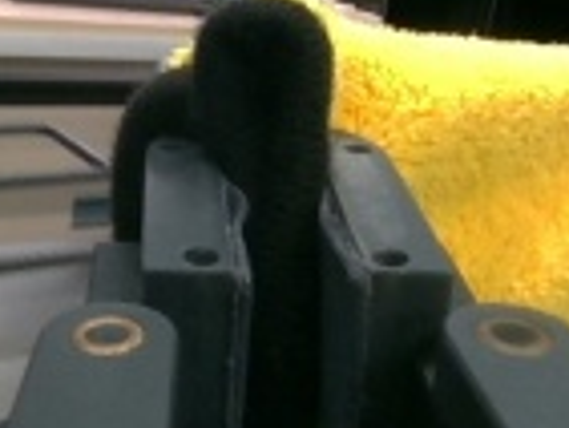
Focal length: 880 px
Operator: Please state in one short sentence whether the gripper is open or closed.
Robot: The gripper is partly open, as there is a gap between its two jaws.
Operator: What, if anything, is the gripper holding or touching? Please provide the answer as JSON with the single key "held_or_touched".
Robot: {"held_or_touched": "soft black fabric-like item"}
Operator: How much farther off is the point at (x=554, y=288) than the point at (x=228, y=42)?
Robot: 2.9 in.
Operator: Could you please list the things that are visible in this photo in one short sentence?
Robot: The photo shows a dark gripper, a soft black fabric-like item, a fluffy yellow cloth, and some blurred pale surfaces with dark bars.
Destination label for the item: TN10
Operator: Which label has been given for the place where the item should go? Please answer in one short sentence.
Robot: The destination label given for the item is TN10.
